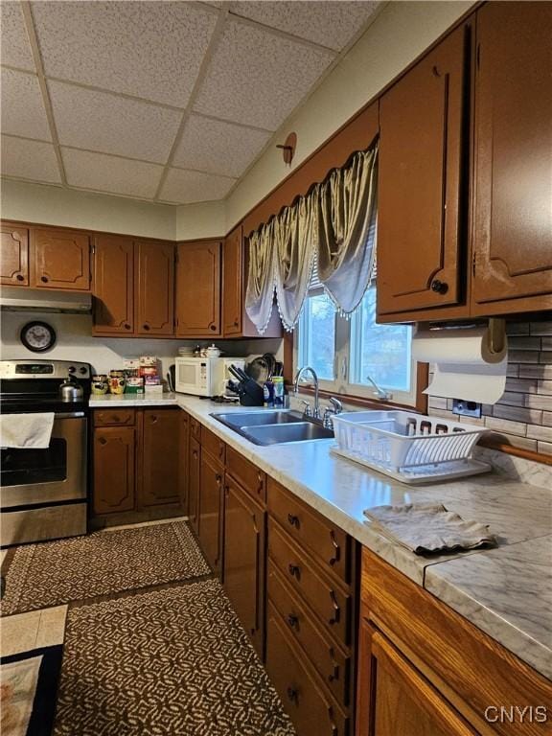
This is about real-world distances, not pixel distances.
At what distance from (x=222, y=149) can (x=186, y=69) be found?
0.68 meters

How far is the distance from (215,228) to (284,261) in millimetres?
1404

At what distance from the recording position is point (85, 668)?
156 centimetres

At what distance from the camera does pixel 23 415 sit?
2486 millimetres

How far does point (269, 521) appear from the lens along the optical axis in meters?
1.39

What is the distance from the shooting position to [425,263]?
3.77 feet

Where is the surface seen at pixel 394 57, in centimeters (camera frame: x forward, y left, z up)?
(131, -39, 103)

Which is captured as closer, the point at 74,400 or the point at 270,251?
the point at 270,251

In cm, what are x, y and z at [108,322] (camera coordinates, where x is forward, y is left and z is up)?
(311, 131, 36)

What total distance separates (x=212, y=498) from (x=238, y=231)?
6.00 feet

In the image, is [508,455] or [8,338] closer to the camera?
[508,455]

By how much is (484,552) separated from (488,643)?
177 millimetres

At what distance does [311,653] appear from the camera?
3.63ft

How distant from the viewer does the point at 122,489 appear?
2.84 metres

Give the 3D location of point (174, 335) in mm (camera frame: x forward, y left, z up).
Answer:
(3330, 849, 269)

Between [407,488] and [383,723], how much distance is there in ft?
1.65

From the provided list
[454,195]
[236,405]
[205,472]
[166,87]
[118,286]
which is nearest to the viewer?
[454,195]

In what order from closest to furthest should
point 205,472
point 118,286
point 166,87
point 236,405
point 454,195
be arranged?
point 454,195
point 166,87
point 205,472
point 236,405
point 118,286

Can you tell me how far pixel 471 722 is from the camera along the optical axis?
2.01ft

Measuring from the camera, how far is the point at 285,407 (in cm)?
257

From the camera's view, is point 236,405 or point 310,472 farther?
point 236,405

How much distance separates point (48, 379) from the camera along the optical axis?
121 inches

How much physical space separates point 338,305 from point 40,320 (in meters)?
2.61
